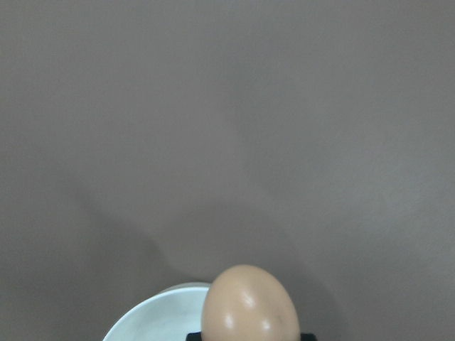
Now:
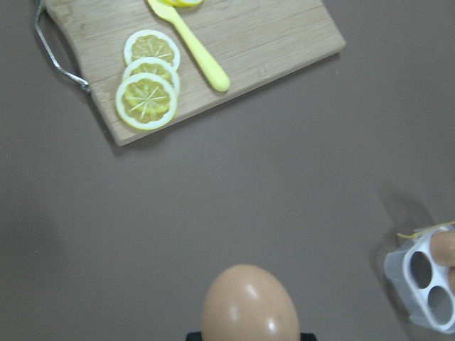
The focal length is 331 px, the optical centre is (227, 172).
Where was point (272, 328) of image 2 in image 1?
moved
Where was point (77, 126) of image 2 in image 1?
out of view
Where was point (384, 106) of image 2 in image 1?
out of view
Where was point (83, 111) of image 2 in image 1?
out of view
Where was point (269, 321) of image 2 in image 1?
moved
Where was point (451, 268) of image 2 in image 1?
out of view
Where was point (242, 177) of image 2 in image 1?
out of view
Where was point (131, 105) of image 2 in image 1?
out of view
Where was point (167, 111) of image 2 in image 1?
out of view
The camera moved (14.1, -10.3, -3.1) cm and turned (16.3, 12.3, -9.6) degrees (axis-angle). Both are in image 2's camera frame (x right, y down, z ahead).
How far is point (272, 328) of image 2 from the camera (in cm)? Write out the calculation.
In image 1: it moved, so can't triangulate
Depth ≈ 13.6 cm
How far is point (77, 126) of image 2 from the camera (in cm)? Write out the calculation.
In image 1: out of view, so can't triangulate
Depth ≈ 32.2 cm
